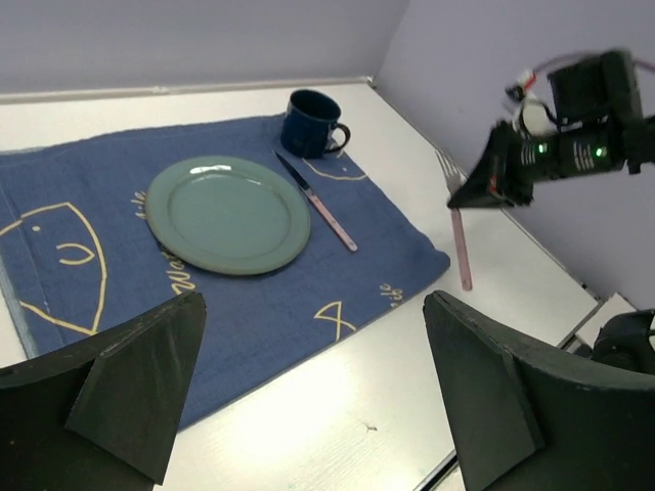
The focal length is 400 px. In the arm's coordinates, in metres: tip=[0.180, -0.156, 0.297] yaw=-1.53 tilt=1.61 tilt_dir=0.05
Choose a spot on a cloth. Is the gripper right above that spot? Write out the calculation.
Cloth: pixel (87, 266)
Spot straight below the gripper: (223, 474)
Error right in the picture ≈ -0.180 m
Error up in the picture ≈ 0.187 m
Picture right, in the arm's axes = (cos(yaw), sin(yaw)) = (cos(-1.53), sin(-1.53)) = (0.041, -0.999)
Picture up, in the arm's axes = (-sin(yaw), cos(yaw)) = (0.999, 0.041)
Move = error right × picture right + error up × picture up = -0.180 × (0.041, -0.999) + 0.187 × (0.999, 0.041) = (0.179, 0.187) m
Target = tip + move = (0.180, -0.156) + (0.179, 0.187) = (0.359, 0.031) m
Distance to move = √(0.179² + 0.187²) = 0.259 m
Lined up (within 0.02 m)? 0.259 ≥ 0.02, so no
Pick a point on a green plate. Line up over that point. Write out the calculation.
Green plate: pixel (230, 217)
Spot straight below the gripper: (223, 474)
Error right in the picture ≈ -0.043 m
Error up in the picture ≈ 0.308 m
Picture right, in the arm's axes = (cos(yaw), sin(yaw)) = (cos(-1.53), sin(-1.53)) = (0.041, -0.999)
Picture up, in the arm's axes = (-sin(yaw), cos(yaw)) = (0.999, 0.041)
Move = error right × picture right + error up × picture up = -0.043 × (0.041, -0.999) + 0.308 × (0.999, 0.041) = (0.306, 0.056) m
Target = tip + move = (0.180, -0.156) + (0.306, 0.056) = (0.486, -0.100) m
Distance to move = √(0.306² + 0.056²) = 0.311 m
Already lined up (within 0.02 m)? 0.311 ≥ 0.02, so no
